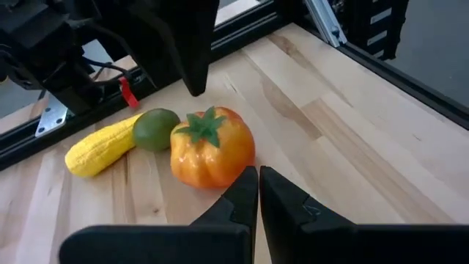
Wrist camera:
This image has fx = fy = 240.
Query: Seen from in front of a backlit sign showing this photo, does the yellow corn cob appear to the left or right of the tomato at pixel <212, 139>?
A) left
B) right
Result: A
Query: To drag the yellow corn cob toward the middle of the image, which side of it do you hold, left or right?
A) left
B) right
Result: B
